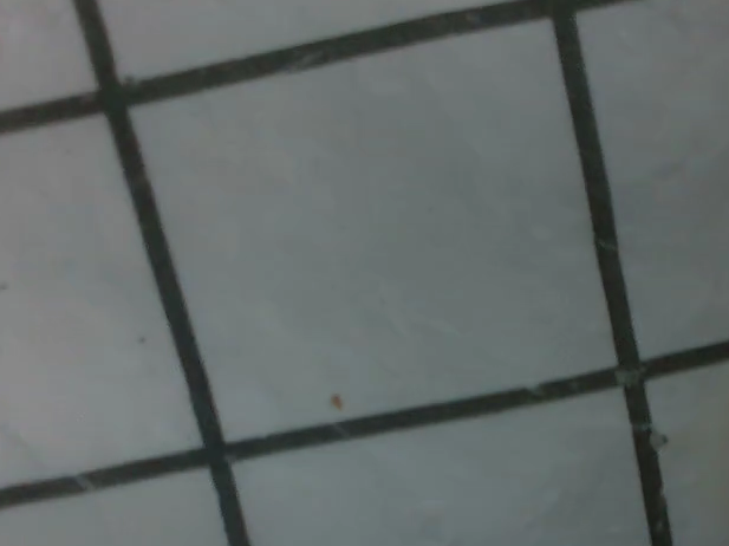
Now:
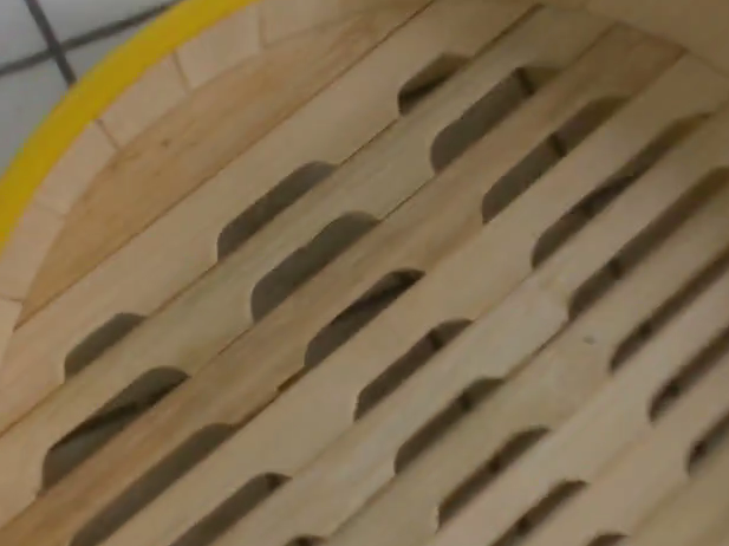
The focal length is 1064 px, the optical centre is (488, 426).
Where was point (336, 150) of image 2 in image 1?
out of view
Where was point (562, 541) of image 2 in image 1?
out of view
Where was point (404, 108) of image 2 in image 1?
out of view
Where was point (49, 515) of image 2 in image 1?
out of view
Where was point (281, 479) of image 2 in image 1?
out of view
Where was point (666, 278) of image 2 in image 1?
out of view
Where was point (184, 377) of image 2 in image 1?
out of view
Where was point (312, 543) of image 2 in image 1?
out of view
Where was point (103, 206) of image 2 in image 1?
out of view
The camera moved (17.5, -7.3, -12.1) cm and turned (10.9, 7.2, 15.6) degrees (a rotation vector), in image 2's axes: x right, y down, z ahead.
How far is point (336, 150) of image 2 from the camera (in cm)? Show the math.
Match in image 1: out of view, so can't triangulate
Depth: about 24.9 cm
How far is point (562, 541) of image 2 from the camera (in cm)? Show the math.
Match in image 1: out of view, so can't triangulate
Depth: about 25.1 cm
